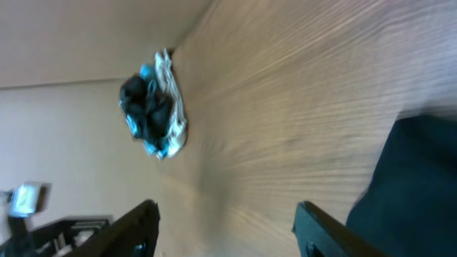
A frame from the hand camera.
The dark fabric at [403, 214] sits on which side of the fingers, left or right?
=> It's right for the dark fabric at [403, 214].
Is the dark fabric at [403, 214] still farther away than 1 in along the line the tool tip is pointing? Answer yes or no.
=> Yes
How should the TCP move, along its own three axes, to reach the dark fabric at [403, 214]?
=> Go 5.5 in to the right, 2.7 in down and 2.6 in forward.
